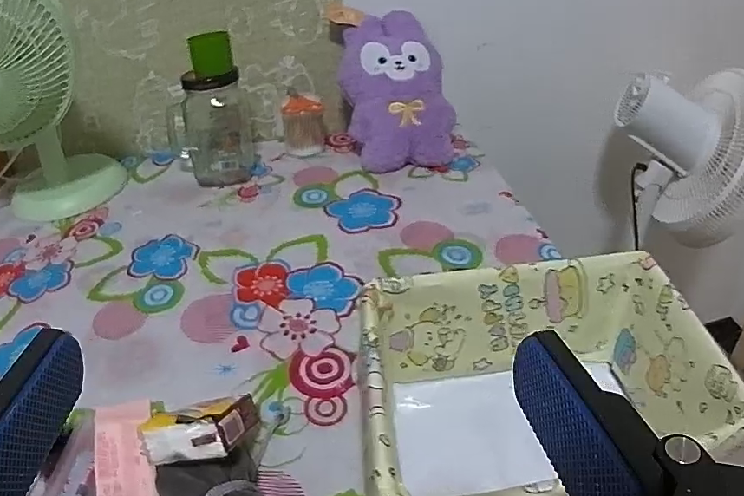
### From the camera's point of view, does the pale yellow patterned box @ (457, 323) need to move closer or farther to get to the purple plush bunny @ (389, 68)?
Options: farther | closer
farther

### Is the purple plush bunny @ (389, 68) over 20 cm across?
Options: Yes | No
No

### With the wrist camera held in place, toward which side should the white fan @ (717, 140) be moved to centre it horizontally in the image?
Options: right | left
left

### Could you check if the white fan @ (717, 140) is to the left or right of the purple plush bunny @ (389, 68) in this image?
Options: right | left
right

